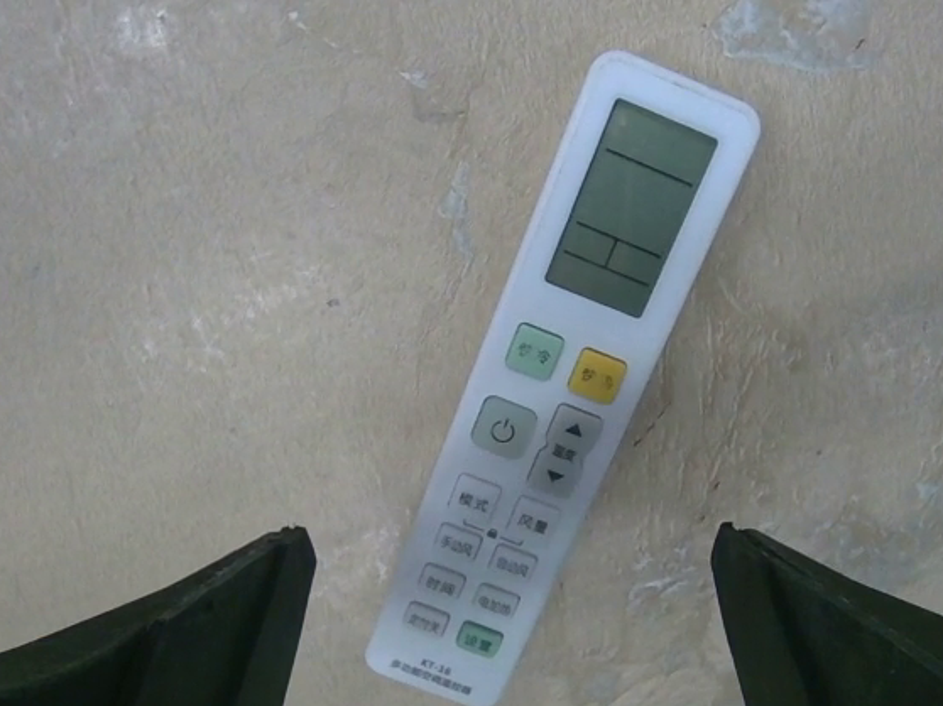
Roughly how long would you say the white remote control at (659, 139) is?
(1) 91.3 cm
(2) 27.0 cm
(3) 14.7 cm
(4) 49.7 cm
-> (3)
